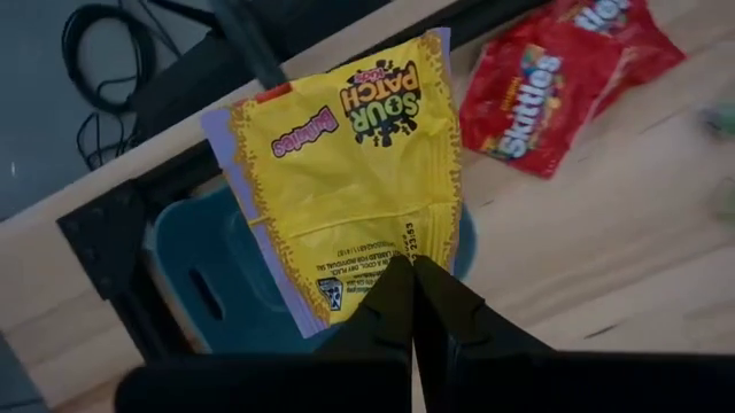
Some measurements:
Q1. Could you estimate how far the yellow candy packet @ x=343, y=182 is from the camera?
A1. 10.9 centimetres.

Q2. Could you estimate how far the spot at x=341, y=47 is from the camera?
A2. 21.6 centimetres.

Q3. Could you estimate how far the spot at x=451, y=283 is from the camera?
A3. 8.5 centimetres.

